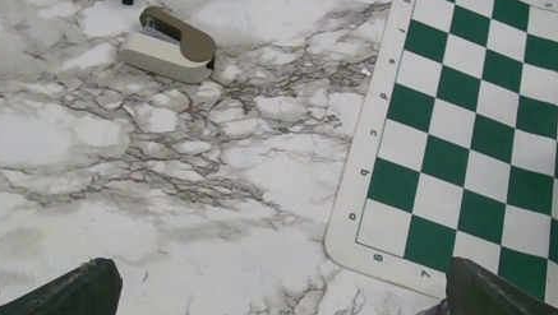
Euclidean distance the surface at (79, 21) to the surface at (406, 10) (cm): 27.5
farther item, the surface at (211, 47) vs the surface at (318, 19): surface at (318, 19)
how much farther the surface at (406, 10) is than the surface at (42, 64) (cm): 8.5
